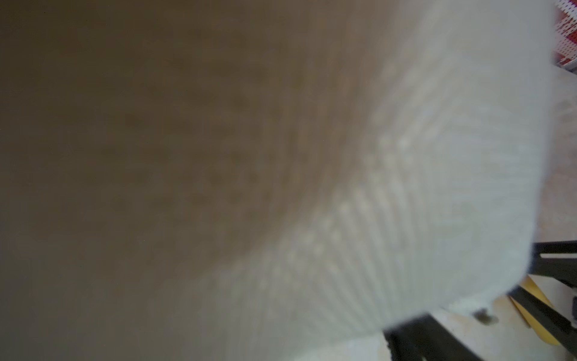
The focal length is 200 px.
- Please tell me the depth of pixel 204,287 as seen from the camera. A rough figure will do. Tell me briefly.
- Depth: 6 centimetres.
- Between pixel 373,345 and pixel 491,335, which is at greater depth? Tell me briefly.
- Pixel 491,335 lies farther out.
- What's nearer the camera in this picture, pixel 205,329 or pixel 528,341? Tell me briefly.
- The nearer one is pixel 205,329.
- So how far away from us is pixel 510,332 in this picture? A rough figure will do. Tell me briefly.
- It's about 20 centimetres away.
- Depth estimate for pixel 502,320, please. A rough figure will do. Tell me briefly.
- The camera is 20 centimetres from pixel 502,320.
